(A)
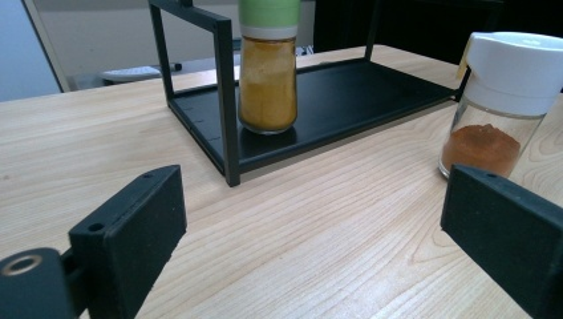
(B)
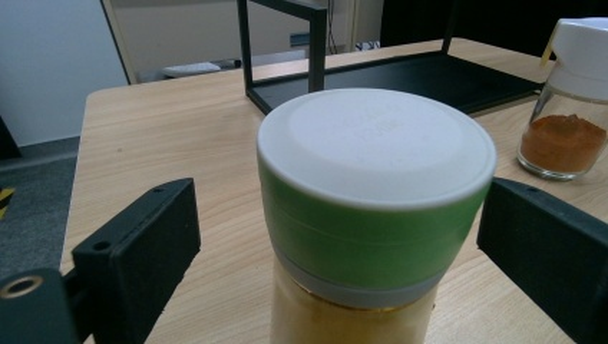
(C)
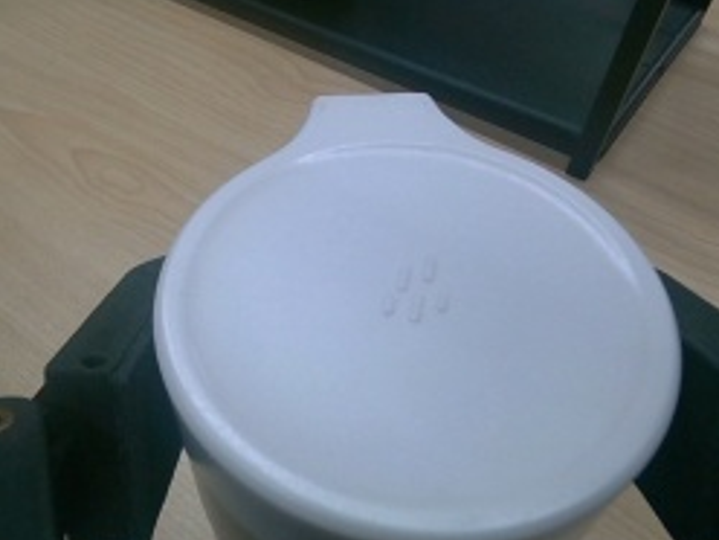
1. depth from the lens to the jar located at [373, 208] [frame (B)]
3.1 in
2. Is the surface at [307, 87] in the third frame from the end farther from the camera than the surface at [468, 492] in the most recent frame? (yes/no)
yes
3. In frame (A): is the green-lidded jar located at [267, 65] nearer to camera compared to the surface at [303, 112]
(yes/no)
yes
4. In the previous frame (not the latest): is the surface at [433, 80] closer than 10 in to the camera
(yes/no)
no
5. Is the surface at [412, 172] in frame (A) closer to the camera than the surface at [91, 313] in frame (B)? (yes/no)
no
